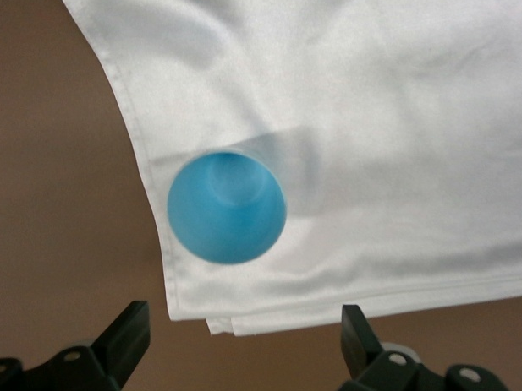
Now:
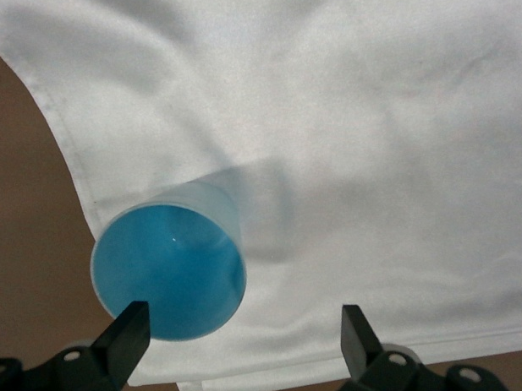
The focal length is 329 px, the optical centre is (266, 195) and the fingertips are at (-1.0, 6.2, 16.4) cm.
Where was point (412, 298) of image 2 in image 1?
[413, 251]
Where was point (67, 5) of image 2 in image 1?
out of view
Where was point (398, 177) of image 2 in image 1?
[407, 146]
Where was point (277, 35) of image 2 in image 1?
[312, 23]
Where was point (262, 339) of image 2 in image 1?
[285, 282]
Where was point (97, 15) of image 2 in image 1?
[167, 1]
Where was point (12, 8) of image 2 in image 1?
out of view
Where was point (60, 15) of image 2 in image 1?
[137, 0]
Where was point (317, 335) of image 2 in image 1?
[332, 281]
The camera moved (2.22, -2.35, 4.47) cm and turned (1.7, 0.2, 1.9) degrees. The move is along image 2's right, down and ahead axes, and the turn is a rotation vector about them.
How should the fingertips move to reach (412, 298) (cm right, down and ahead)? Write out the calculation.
Match in image 1: (413, 251)
Lens distortion: small
Corrected for the turn = (413, 251) rotated by (-1.7, -0.2, -1.9) degrees = (414, 256)
Disparity in y = 256 - 298 = -42 px
Pixels from centre = 256 - 195 = 61 px
Depth = (focal length × move down - pixels from centre × move ahead) / disparity = (329 × (-2.35) - 61 × 4.47) / (-42) = (-773.15 - 272.67) / (-42) = -1045.82 / (-42) = 24.9 cm
Right of the camera = (x - centre x) × depth / focal length = (412 - 266) × 24.9 / 329 = 11.0 cm
Down from the camera = (y - centre y) × depth / focal length = (298 - 195) × 24.9 / 329 = 7.8 cm
Offset = (right, down, depth) - fingertips = (11.0, 7.8, 24.9) - (-1.0, 6.2, 16.4) = (12.0, 1.6, 8.5) cm
Between the fingers? no
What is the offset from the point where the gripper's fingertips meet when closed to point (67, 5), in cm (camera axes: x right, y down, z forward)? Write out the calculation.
Match in image 1: out of view, so can't triangulate
Depth by eye ≈ 19.1 cm
Right of the camera ≈ -11.7 cm
Down from the camera ≈ -11.2 cm
Offset = (right, down, depth) - fingertips = (-11.7, -11.2, 19.1) - (-1.0, 6.2, 16.4) = (-10.7, -17.4, 2.7) cm
Between the fingers? no
